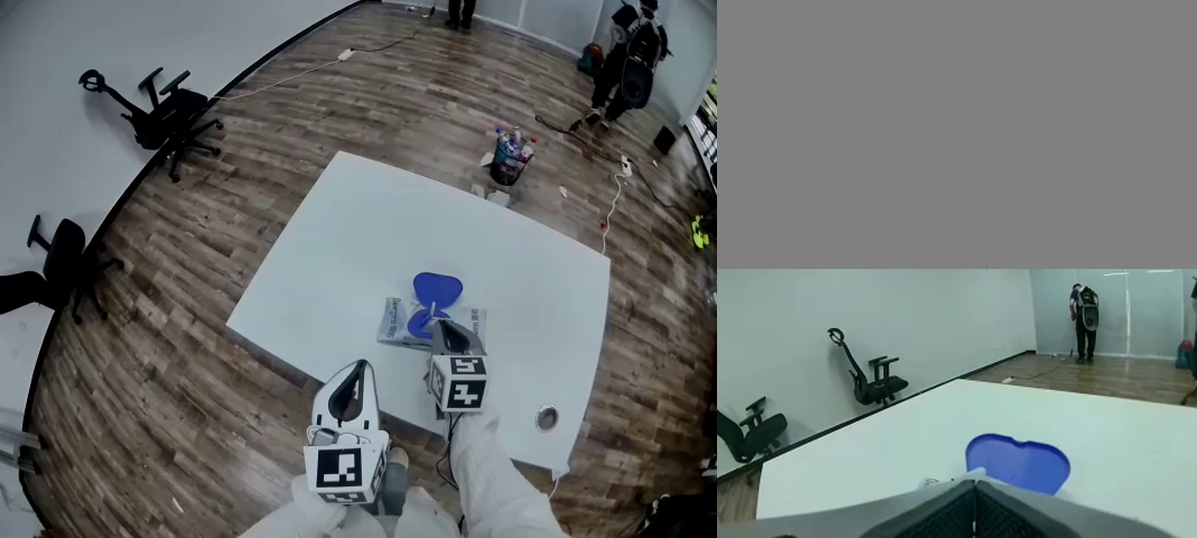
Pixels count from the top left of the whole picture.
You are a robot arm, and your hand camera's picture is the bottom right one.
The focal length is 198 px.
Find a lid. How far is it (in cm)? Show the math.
Location: (1019, 459)
Opposite edges: (965, 450), (1069, 474)
Apparent size = √((1069 − 965)² + (474 − 450)²) = 107 px
Real size ≈ 10.7 cm
Depth = focal length × real size / apparent size = 198 × 10.7 / 107 = 19.8 cm
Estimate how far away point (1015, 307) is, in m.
4.128
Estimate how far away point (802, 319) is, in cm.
165.4
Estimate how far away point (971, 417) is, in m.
0.396
